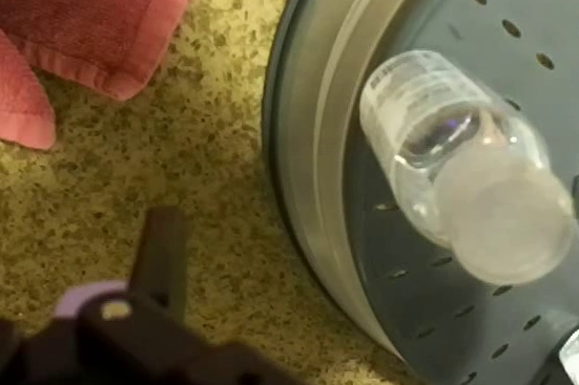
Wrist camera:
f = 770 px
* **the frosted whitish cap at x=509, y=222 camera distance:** 6 in
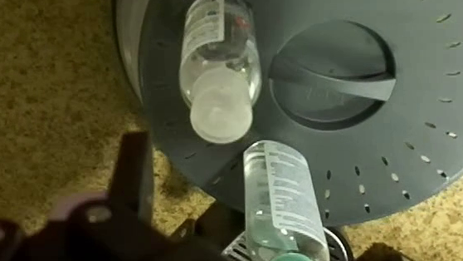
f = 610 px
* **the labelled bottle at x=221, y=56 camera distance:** 10 in
